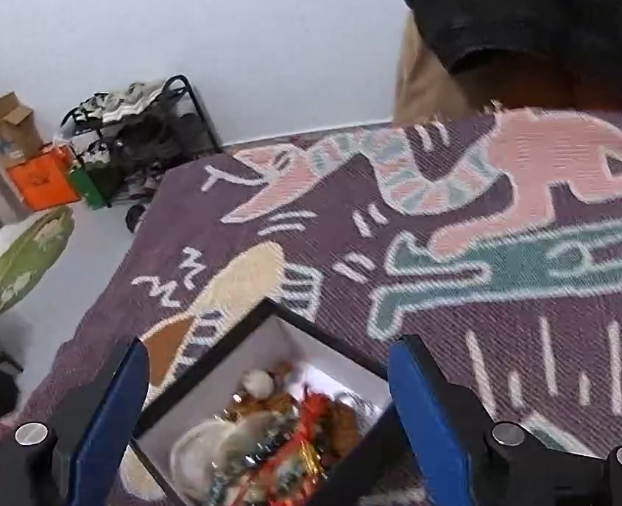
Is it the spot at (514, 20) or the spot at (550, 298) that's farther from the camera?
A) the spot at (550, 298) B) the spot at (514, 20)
B
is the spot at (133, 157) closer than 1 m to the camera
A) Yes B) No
B
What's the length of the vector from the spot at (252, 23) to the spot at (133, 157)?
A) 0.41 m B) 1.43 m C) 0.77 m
C
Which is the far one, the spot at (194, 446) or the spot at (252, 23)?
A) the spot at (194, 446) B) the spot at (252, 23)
B
